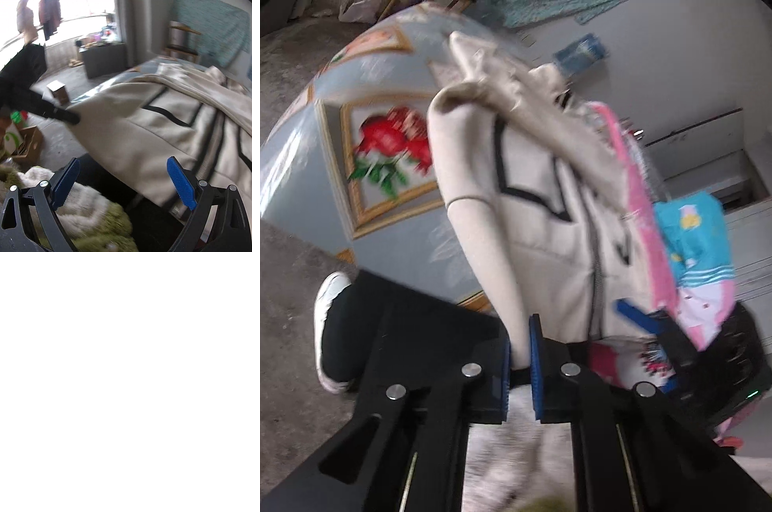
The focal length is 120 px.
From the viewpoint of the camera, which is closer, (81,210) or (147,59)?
(81,210)

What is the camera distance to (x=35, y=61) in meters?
0.132

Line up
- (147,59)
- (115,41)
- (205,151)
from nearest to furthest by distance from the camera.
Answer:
(205,151), (115,41), (147,59)

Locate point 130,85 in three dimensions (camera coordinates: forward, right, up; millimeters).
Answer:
(293, 11, 102)

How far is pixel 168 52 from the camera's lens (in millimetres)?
1163

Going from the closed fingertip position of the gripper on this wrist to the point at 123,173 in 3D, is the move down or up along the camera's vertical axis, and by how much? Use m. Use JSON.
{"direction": "down", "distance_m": 0.031}

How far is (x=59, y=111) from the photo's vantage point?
14.4 cm

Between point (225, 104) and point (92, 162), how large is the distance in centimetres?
37.3

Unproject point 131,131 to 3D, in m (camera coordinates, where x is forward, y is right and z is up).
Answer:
(0.206, 0.009, -0.008)

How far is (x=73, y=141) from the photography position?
0.798 m

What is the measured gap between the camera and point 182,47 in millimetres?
1191

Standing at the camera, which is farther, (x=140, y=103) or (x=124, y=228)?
(x=140, y=103)

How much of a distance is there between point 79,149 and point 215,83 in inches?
33.17

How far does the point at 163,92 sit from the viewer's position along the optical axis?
0.962ft

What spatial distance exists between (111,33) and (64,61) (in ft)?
3.507

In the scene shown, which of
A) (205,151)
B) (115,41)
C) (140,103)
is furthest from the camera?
(115,41)

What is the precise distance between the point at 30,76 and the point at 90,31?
2.343 m

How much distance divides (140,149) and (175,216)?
116 mm

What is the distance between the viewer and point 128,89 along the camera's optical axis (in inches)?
11.31

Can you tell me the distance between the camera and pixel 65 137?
32.16 inches

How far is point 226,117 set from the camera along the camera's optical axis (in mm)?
225

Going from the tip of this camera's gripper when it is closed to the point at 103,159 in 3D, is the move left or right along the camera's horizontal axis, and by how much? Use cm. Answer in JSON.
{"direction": "left", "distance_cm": 3.3}

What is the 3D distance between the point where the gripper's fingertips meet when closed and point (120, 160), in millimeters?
54

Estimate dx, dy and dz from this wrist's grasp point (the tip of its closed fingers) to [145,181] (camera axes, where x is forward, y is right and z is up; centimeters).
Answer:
(2.7, 3.0, -3.9)

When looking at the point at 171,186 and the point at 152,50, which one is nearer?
the point at 171,186

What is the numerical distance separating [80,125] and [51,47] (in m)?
2.176

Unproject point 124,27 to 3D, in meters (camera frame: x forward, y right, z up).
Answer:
(1.150, -0.010, 1.263)
